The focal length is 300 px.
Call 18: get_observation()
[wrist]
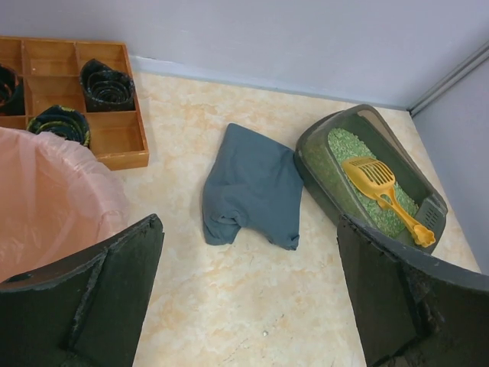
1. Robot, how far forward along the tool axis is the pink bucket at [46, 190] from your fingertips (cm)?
About 9.8 cm.
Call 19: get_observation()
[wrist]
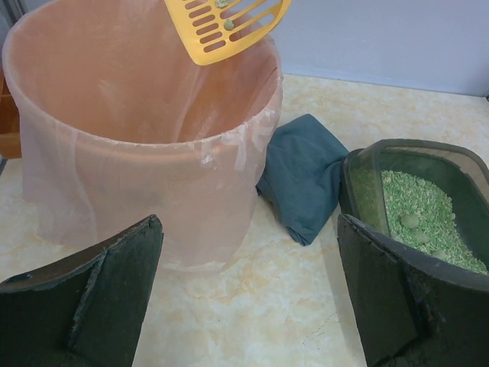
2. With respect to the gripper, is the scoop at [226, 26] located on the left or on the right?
Left.
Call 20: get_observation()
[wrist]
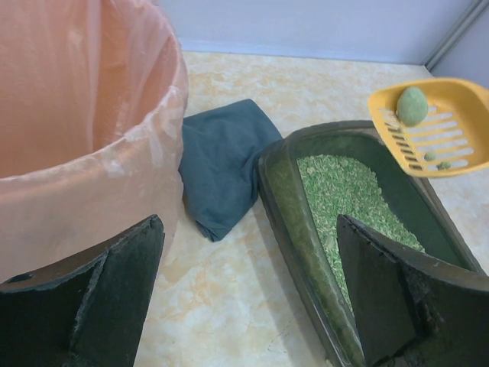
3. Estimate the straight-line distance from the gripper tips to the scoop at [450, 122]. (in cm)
About 25.9 cm.
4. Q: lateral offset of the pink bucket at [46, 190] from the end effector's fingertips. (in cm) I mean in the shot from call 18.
19.9 cm to the left.
